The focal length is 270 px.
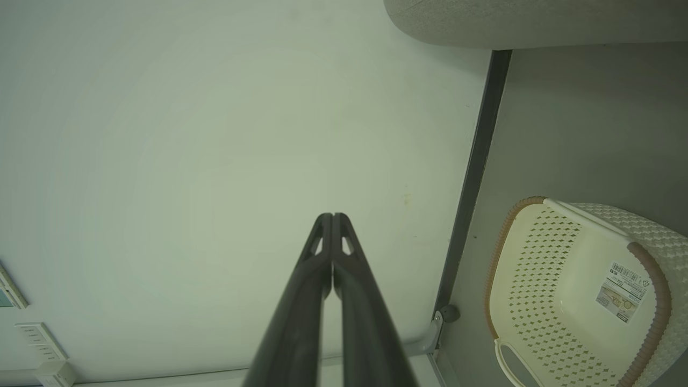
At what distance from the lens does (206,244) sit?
0.683m

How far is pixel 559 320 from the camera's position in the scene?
0.500m

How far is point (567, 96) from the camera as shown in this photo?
1.507 ft

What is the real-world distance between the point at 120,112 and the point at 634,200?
91.0cm

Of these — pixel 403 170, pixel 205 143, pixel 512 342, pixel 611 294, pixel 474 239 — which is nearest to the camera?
pixel 611 294

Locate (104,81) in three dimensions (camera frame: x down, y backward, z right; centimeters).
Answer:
(-25.1, -47.5, -45.4)

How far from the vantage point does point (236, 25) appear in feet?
1.542

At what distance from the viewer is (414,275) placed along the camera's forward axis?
2.848ft

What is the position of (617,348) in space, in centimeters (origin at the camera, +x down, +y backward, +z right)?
(22.1, -40.6, 45.0)

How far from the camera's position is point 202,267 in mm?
715

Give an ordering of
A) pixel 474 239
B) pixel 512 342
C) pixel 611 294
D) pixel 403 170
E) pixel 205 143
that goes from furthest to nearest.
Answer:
pixel 474 239 > pixel 403 170 > pixel 205 143 > pixel 512 342 > pixel 611 294

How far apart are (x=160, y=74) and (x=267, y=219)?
14.66 inches

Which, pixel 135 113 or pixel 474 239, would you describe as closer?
pixel 135 113

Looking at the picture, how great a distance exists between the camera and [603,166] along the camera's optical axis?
0.416 meters

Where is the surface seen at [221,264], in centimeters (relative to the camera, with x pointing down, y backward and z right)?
(13.8, -72.1, -33.9)

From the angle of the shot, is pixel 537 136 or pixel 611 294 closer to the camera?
pixel 611 294

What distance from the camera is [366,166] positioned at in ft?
2.147

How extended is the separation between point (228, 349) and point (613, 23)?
44.50 inches

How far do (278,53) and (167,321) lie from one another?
810mm

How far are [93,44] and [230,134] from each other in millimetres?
274

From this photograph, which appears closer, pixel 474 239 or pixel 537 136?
pixel 537 136

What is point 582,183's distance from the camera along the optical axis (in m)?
0.451

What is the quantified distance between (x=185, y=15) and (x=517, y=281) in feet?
2.579
